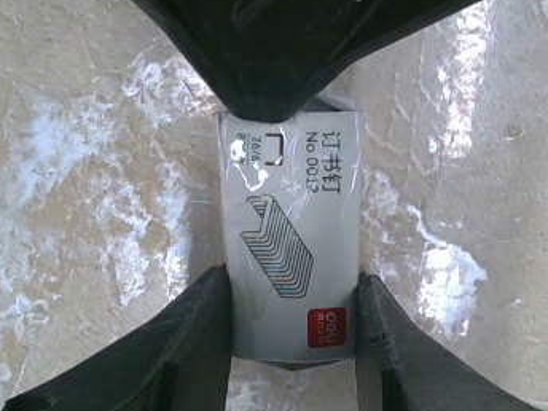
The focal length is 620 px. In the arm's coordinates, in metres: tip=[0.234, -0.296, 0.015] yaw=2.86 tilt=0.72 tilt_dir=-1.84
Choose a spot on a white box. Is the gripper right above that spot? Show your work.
White box: at (292, 172)
Where the gripper would land: (294, 287)
Offset right in the picture ≈ 0.000 m
Offset up in the picture ≈ 0.029 m
Picture right, in the arm's axes = (cos(yaw), sin(yaw)) = (cos(2.86), sin(2.86)) = (-0.961, 0.278)
Picture up, in the arm's axes = (-sin(yaw), cos(yaw)) = (-0.278, -0.961)
Move = offset right × picture right + offset up × picture up = 0.000 × (-0.961, 0.278) + 0.029 × (-0.278, -0.961) = (-0.008, -0.028) m
New position = tip + move = (0.234, -0.296) + (-0.008, -0.028) = (0.226, -0.324) m
Distance to move = √((-0.008)² + (-0.028)²) = 0.029 m
Lined up (within 0.02 m)? 0.029 ≥ 0.02, so no
